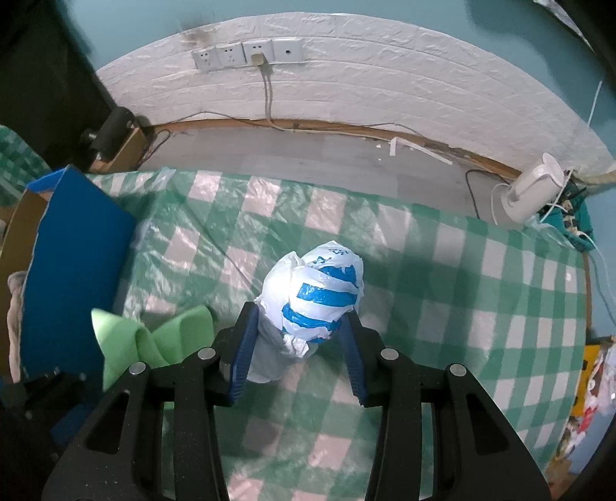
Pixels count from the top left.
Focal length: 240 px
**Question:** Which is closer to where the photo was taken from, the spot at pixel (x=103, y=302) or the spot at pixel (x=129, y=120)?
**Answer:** spot at pixel (x=103, y=302)

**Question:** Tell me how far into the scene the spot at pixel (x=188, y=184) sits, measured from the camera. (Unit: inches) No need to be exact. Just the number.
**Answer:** 8

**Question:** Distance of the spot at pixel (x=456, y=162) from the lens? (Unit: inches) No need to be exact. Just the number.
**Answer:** 25

